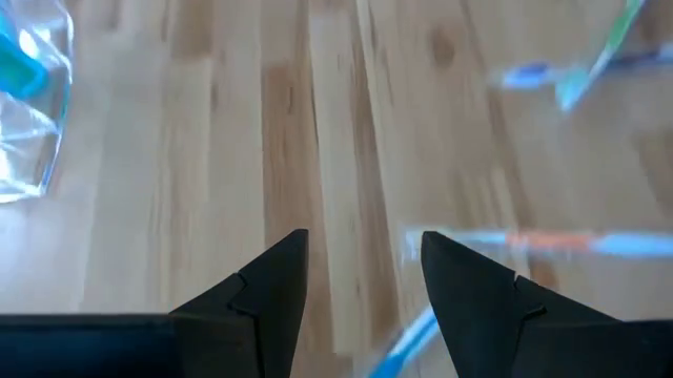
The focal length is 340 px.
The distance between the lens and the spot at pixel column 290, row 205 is 248 millimetres.
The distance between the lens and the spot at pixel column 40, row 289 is 245 millimetres.
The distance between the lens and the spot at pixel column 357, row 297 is 225 millimetres.
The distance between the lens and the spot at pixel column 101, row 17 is 320 millimetres.
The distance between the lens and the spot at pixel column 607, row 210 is 227 millimetres.
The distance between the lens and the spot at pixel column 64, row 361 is 36 millimetres.
